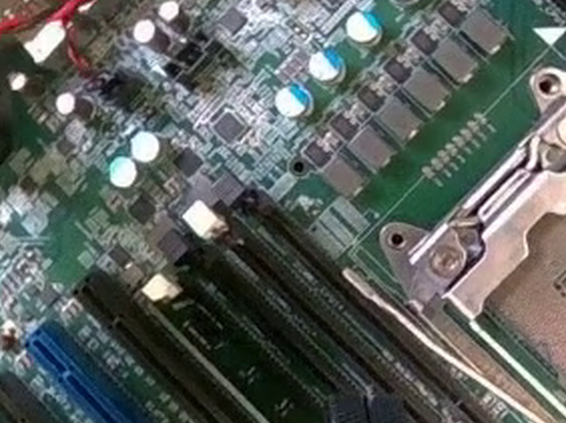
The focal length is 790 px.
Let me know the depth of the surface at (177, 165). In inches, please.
8.5

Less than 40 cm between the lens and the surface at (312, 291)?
Yes

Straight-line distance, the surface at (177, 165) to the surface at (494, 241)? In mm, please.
87

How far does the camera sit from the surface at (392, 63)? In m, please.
0.206

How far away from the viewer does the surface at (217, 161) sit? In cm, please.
21.5

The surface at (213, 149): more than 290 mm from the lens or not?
No

